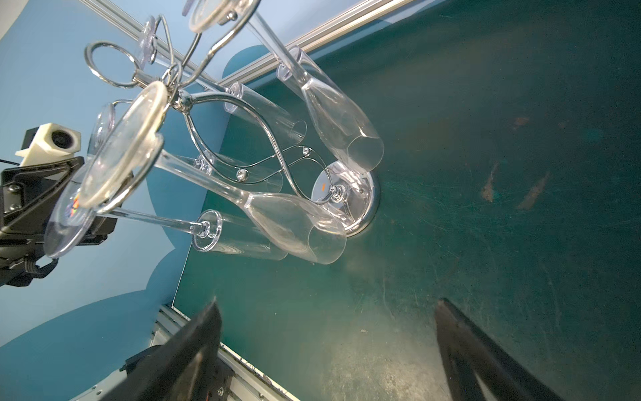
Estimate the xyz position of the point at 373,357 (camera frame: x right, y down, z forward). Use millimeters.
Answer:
(74, 236, 327)

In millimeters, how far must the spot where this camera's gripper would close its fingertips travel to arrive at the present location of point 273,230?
115

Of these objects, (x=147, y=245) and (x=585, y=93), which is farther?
(x=147, y=245)

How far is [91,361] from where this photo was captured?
602 mm

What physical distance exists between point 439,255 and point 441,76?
289 millimetres

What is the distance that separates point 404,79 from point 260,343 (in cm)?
56.9

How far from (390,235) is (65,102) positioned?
0.837 meters

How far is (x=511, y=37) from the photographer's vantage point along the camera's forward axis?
35.3cm

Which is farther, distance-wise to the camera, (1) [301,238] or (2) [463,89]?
(2) [463,89]

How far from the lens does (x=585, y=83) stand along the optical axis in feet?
0.930

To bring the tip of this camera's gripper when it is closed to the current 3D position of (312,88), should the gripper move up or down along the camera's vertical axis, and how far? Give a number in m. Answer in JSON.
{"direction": "up", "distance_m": 0.128}

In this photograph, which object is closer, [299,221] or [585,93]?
[299,221]

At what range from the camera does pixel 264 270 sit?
50.8cm

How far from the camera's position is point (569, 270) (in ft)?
0.797

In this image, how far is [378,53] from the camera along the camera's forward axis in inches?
20.03

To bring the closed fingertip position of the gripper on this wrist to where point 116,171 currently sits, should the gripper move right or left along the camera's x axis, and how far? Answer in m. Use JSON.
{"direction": "left", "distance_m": 0.107}

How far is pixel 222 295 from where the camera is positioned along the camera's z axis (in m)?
0.568

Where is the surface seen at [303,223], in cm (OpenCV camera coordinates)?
(-1.8, 3.6, 21.7)

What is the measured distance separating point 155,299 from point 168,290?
0.126 feet

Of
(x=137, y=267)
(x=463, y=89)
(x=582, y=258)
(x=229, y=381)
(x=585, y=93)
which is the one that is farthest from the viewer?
(x=137, y=267)

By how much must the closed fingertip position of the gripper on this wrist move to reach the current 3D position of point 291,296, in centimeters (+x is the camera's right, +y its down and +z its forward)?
(-5.9, 15.7, 34.8)

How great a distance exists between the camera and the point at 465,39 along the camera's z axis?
0.396 metres

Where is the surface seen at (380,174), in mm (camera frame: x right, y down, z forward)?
(106, -15, 412)

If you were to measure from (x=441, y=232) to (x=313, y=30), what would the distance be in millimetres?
525

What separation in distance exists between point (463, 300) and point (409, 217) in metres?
0.122

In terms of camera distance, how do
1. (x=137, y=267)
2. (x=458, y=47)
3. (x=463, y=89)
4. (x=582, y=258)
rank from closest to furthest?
(x=582, y=258)
(x=463, y=89)
(x=458, y=47)
(x=137, y=267)

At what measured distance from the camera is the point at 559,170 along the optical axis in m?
0.272
